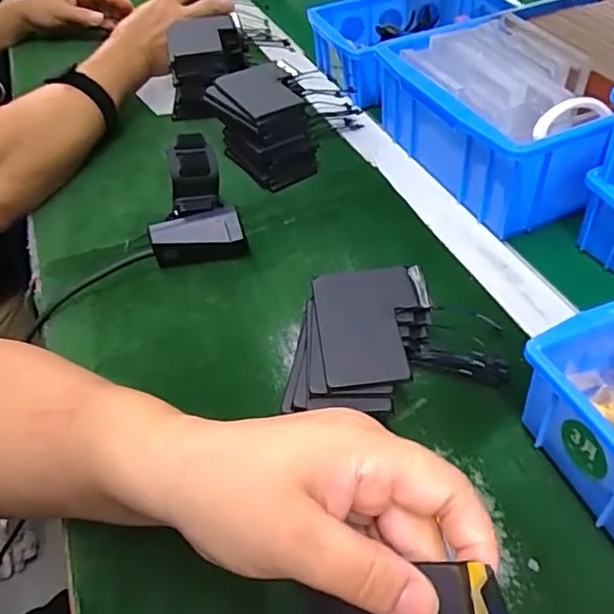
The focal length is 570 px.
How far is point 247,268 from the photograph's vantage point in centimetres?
42.9

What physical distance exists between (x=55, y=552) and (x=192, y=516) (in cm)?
105.3

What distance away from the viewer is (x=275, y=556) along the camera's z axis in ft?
0.586

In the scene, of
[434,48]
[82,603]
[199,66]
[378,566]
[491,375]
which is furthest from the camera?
[199,66]

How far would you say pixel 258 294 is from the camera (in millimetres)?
409

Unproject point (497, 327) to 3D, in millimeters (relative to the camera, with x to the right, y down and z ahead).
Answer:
(119, 13, 354)

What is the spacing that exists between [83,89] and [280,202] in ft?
0.784

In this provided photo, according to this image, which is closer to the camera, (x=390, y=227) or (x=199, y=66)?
(x=390, y=227)

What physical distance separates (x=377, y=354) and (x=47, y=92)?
0.400 metres

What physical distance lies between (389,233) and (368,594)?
0.302m

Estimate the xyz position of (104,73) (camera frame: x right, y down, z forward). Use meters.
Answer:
(-0.204, -0.236, 0.572)

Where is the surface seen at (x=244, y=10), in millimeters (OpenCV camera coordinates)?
(-77, -368, 702)

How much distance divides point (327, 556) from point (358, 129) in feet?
1.517

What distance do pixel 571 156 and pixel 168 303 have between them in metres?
0.300

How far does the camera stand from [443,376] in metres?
0.339

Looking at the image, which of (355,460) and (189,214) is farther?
(189,214)

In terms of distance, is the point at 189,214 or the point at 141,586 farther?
the point at 189,214

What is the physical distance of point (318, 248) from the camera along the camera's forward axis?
0.439m

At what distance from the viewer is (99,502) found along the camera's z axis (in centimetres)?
23.8

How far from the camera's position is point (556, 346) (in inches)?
11.01

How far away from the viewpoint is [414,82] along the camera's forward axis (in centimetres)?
43.8

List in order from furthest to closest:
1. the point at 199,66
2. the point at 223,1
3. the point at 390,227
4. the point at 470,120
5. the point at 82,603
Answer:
1. the point at 223,1
2. the point at 199,66
3. the point at 390,227
4. the point at 470,120
5. the point at 82,603

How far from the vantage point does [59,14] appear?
2.476ft
